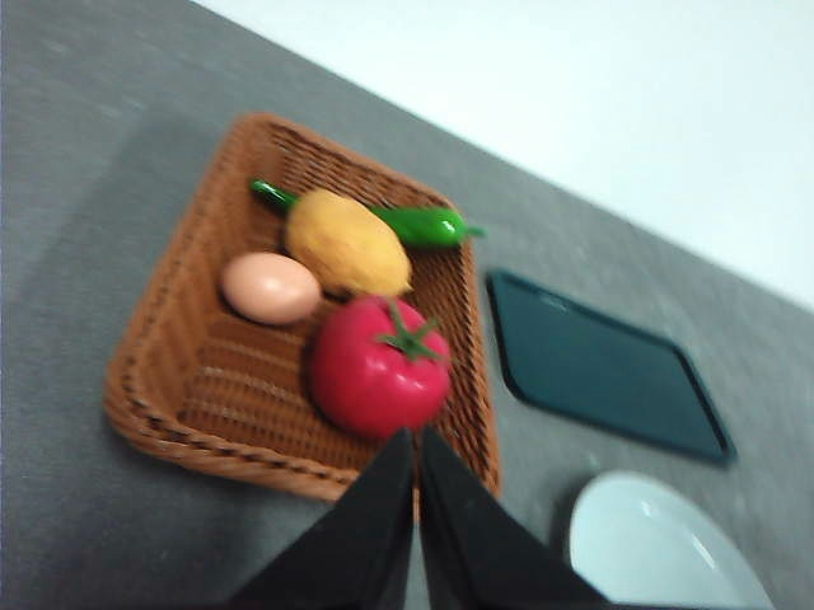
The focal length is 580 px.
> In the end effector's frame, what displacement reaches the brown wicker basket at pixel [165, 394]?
left: 12.1 centimeters, down: 6.6 centimeters and forward: 14.0 centimeters
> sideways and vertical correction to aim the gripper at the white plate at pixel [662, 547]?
right: 17.7 centimeters and down: 24.2 centimeters
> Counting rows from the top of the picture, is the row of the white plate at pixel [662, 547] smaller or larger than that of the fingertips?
larger
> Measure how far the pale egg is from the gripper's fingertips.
23.4 centimeters
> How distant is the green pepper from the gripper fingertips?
32.5 centimeters
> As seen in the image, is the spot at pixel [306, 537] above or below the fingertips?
below
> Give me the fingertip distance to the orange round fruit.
26.4 centimeters
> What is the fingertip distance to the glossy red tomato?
17.7 centimeters
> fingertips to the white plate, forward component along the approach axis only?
22.9 centimeters
